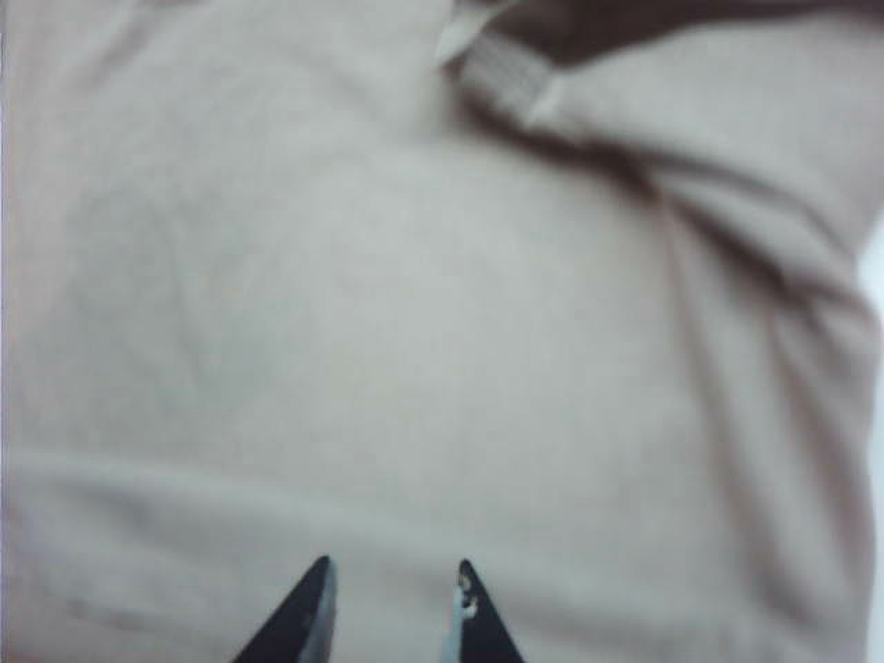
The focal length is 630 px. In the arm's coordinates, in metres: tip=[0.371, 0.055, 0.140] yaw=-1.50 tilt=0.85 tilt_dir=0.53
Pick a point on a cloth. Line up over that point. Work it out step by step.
Cloth: pixel (520, 311)
Going straight down, the gripper lands at: (580, 515)
Error right in the image ~ -0.015 m
Error up in the image ~ 0.062 m
Image right, in the arm's axes = (cos(yaw), sin(yaw)) = (cos(-1.50), sin(-1.50)) = (0.071, -0.997)
Image up, in the arm's axes = (-sin(yaw), cos(yaw)) = (0.997, 0.071)
Move = error right * image right + error up * image up = -0.015 * (0.071, -0.997) + 0.062 * (0.997, 0.071) = (0.061, 0.019) m
New position = tip + move = (0.371, 0.055) + (0.061, 0.019) = (0.432, 0.074) m
Distance to move = sqrt(0.061**2 + 0.019**2) = 0.064 m
Already lined up (within 0.02 m)? 0.064 >= 0.02, so no
